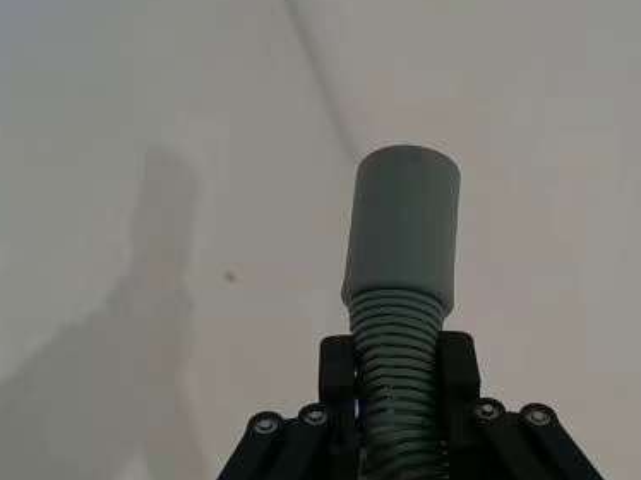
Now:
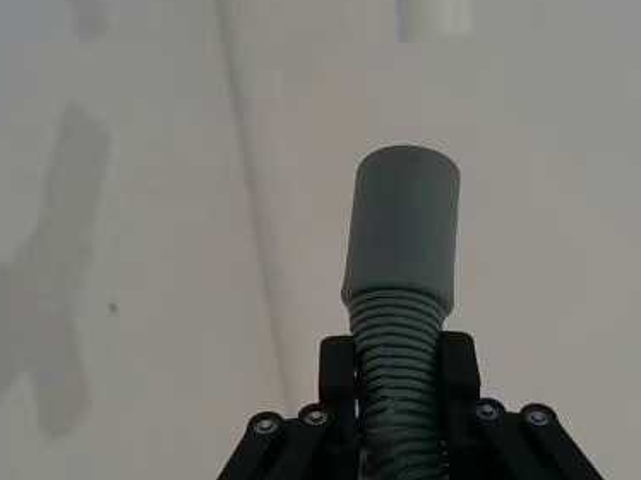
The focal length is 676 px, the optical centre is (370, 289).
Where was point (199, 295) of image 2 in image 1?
[308, 280]
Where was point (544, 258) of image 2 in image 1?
out of view
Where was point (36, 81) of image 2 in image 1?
[78, 124]
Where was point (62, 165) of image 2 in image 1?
[130, 198]
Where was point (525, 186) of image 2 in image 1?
[621, 48]
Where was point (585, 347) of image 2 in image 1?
out of view
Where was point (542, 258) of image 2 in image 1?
out of view
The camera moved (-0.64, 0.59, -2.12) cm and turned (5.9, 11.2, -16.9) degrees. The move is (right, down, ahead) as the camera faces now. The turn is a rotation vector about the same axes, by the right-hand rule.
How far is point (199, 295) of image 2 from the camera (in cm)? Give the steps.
In image 1: (308, 280)
Lens distortion: small
With the camera's turn undone = (308, 280) rotated by (-5.9, -11.2, 16.9) degrees = (167, 312)
Disparity in x = 167 - 199 = -32 px
Pixels from centre = 167 - 370 = -203 px
Depth = (focal length * move right - pixels from centre * move ahead) / disparity = (676 * (-0.64) - (-203) * (-2.12)) / (-32) = (-432.64 - 430.36) / (-32) = -863 / (-32) = 27.0 cm
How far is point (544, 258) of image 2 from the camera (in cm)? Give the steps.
In image 1: out of view, so can't triangulate
Estimated depth ~ 41.2 cm
